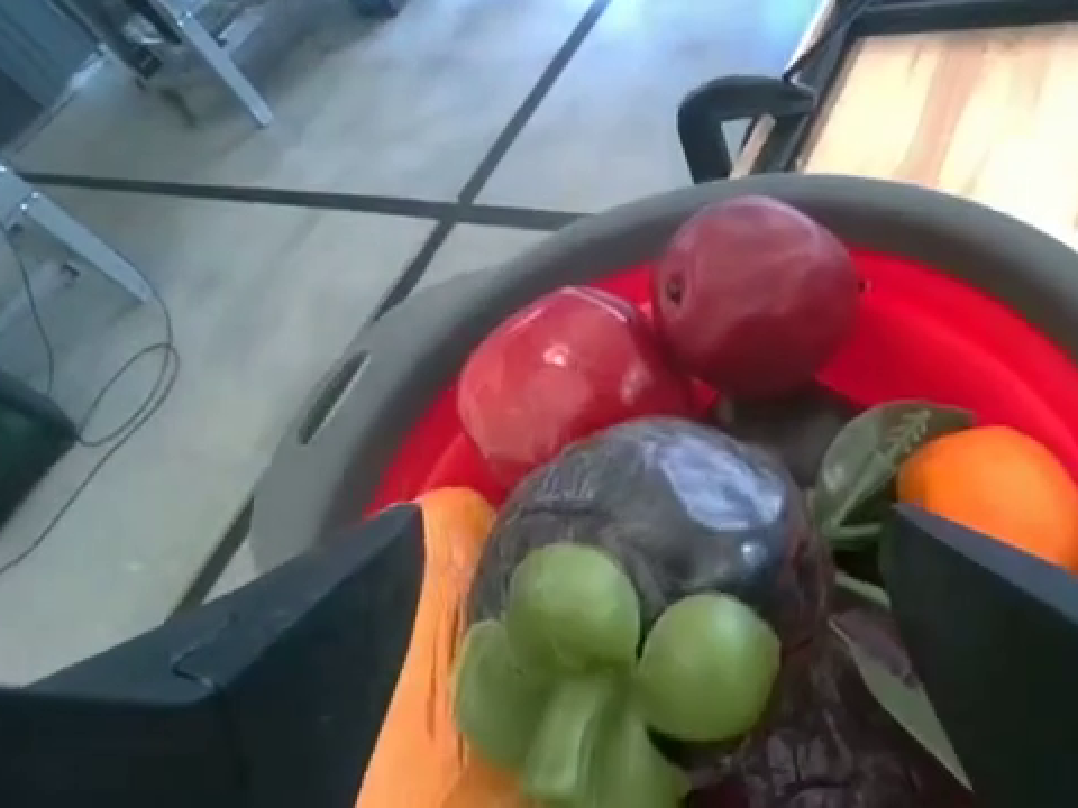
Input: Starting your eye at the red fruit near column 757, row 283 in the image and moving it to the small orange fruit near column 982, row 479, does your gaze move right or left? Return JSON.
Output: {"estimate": "right"}
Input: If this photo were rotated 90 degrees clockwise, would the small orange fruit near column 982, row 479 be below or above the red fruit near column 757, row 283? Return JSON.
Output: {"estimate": "below"}
